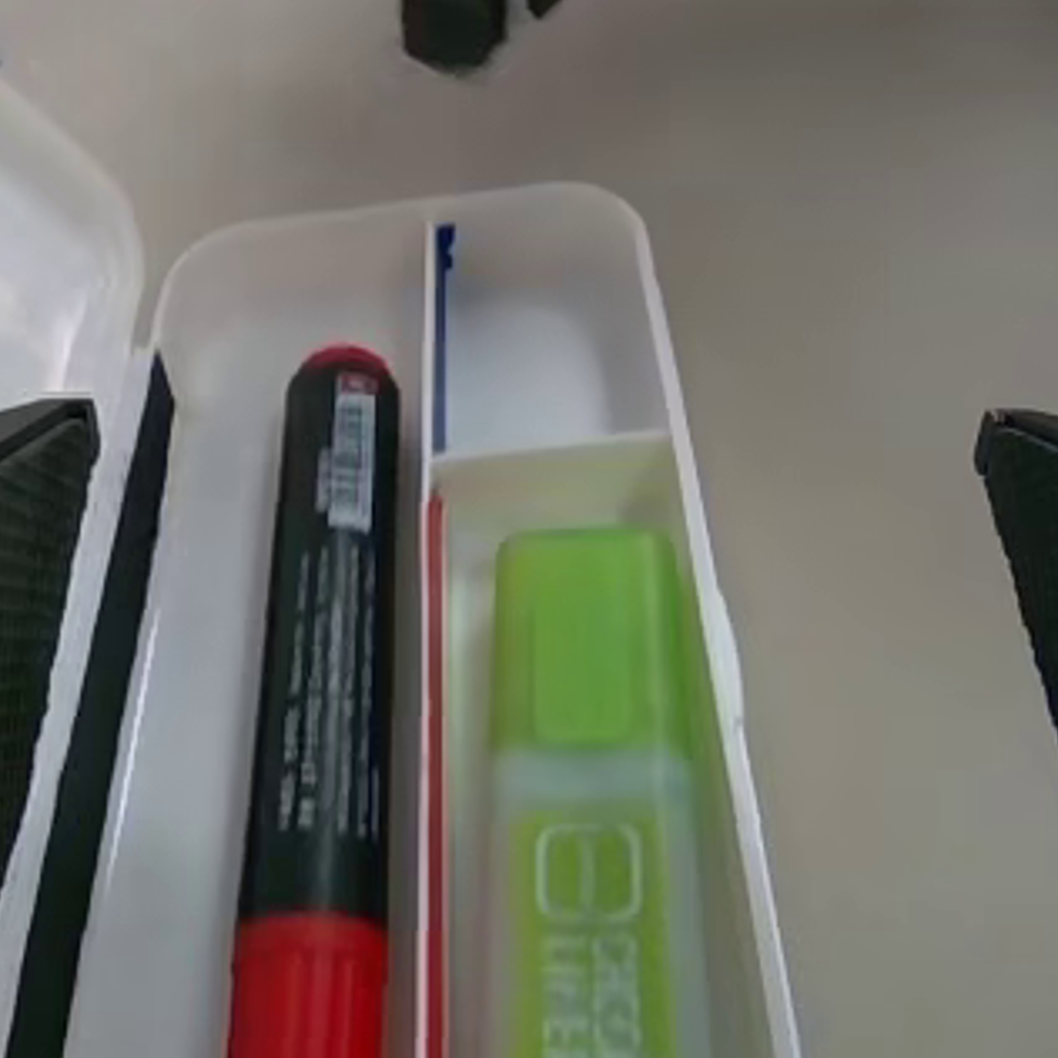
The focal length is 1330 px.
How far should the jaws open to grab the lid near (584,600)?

0.025 m wide.

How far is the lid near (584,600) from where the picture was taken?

Roughly 0.182 m.

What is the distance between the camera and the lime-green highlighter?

It's roughly 0.147 m from the lens.

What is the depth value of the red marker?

About 0.157 m.

